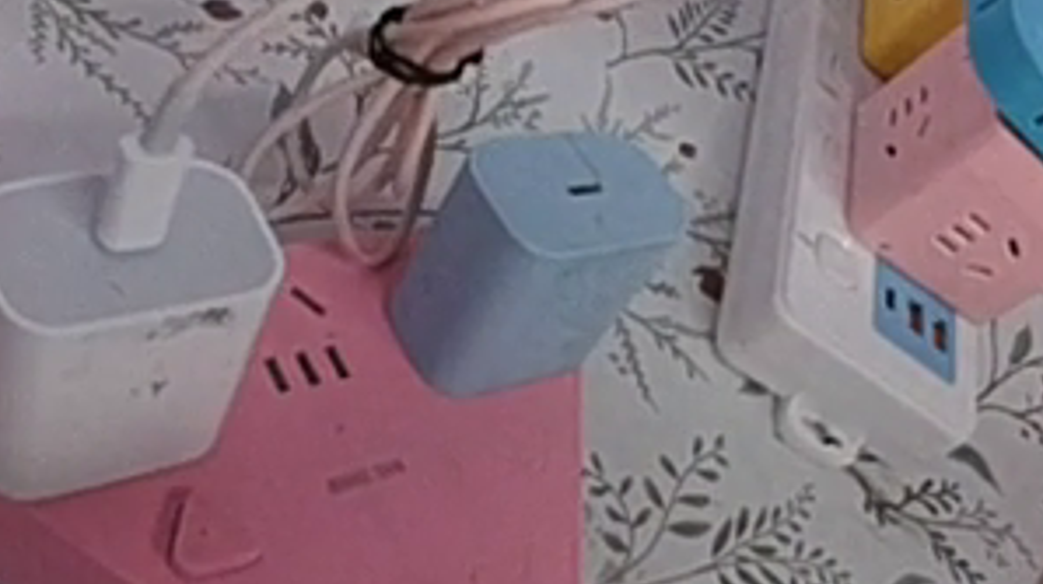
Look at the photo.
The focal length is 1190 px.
Question: If a tape measure were stretched from the socket located at column 799, row 333 to the light blue plug located at column 558, row 222, which way would it unroll in the image, left or right?
Answer: left

Question: Suppose a calibration error shifted a marker from the socket located at column 799, row 333 to the light blue plug located at column 558, row 222. In which direction is the shift, left or right?
Answer: left

Question: If a fog effect that thickens with distance were added to this image, which of the socket located at column 799, row 333 or the light blue plug located at column 558, row 222 would look more washed out?
Answer: the socket

Question: If a robot cleared objects in order of distance from the camera, farthest first, would the socket located at column 799, row 333 be cleared before the light blue plug located at column 558, row 222?
Answer: yes

